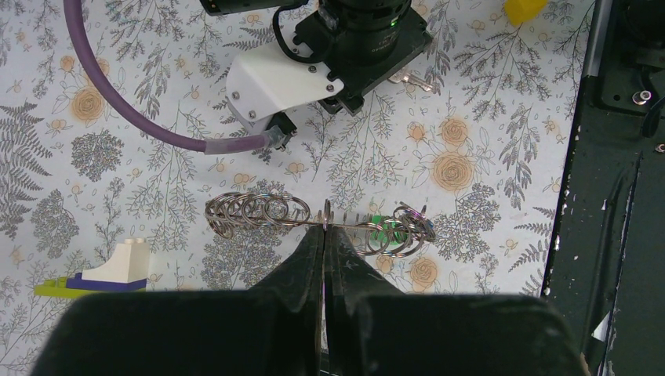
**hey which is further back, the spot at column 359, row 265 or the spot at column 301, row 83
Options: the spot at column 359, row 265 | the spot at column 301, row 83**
the spot at column 301, row 83

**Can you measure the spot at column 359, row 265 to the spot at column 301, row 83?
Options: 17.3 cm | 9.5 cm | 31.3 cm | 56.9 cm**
17.3 cm

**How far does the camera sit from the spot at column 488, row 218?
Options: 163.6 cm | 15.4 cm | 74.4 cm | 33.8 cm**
33.8 cm

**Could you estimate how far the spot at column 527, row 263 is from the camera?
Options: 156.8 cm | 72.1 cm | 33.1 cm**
33.1 cm

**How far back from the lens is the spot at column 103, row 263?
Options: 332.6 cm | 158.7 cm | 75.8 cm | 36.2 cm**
36.2 cm

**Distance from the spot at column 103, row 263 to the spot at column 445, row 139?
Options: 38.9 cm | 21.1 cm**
38.9 cm

